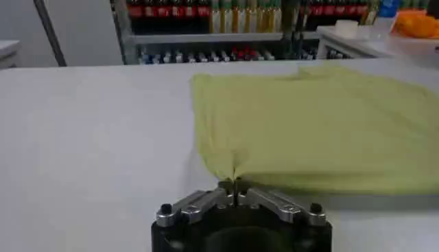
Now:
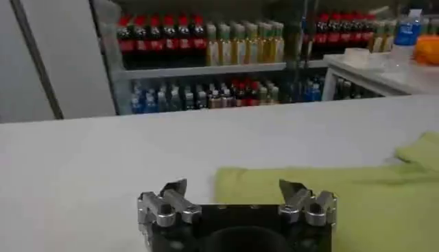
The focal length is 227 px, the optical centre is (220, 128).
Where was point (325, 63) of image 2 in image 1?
[318, 34]
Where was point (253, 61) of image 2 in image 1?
[252, 31]
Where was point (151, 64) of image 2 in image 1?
[157, 30]
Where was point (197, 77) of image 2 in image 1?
[201, 44]
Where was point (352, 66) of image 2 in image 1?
[342, 37]
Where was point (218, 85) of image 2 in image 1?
[219, 53]
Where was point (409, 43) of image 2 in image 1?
[390, 15]
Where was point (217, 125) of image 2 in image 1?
[217, 73]
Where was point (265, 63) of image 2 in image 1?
[264, 33]
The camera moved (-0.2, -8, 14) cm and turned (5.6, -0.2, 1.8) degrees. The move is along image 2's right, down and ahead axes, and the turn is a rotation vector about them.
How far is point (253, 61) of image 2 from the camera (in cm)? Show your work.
Match in image 1: (252, 31)
Lens distortion: small
Corrected for the turn = (252, 31) rotated by (-5.6, 0.2, -1.8) degrees = (249, 55)
Shift in y = 55 − 61 = -6 px, too small to triangulate
Depth by eye ≈ 123.1 cm
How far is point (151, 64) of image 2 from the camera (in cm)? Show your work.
Match in image 1: (157, 30)
Lens distortion: small
Corrected for the turn = (157, 30) rotated by (-5.6, 0.2, -1.8) degrees = (157, 57)
Shift in y = 57 − 64 = -7 px, too small to triangulate
Depth by eye ≈ 116.3 cm
